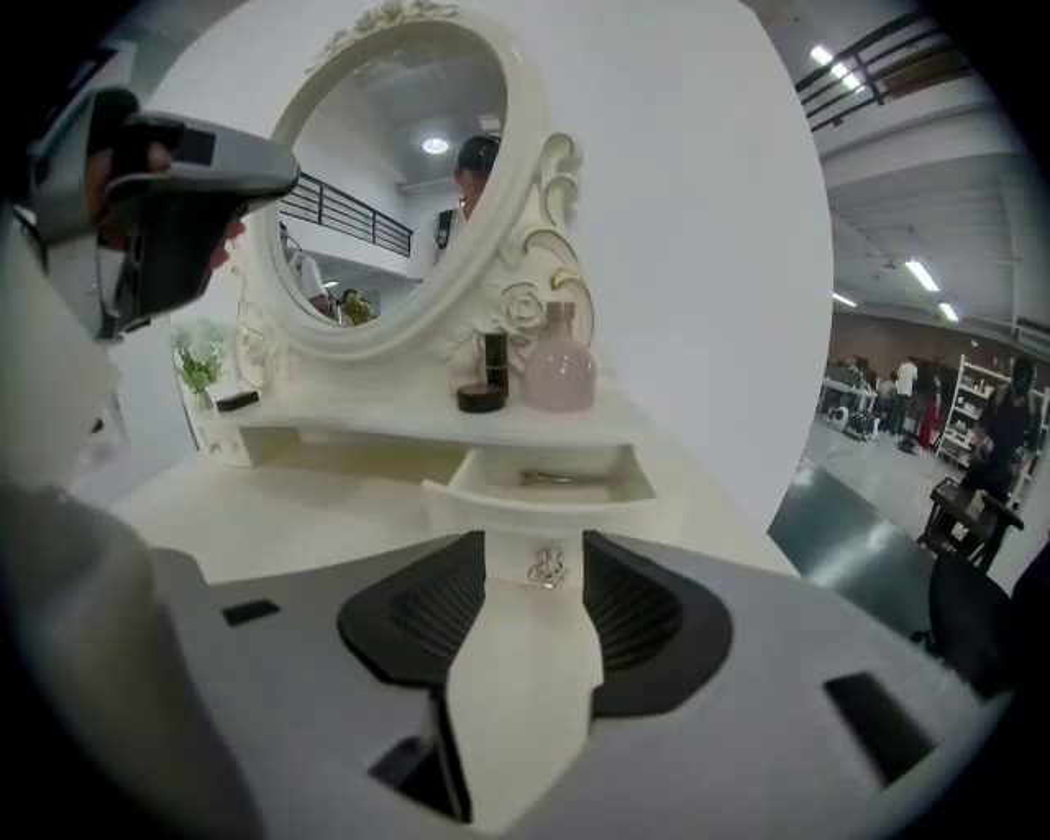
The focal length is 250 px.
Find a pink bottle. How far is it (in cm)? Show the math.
Position in the image: (560, 368)
Edge pixels: (530, 355), (591, 358)
Span in the image = √((591 - 530)² + (358 - 355)²) = 61 px
Real span ≈ 6.0 cm
Depth = focal length × real span / span in the image = 250 × 6.0 / 61 = 24.6 cm
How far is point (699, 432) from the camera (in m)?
0.34
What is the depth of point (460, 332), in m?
0.29
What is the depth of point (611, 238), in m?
0.25
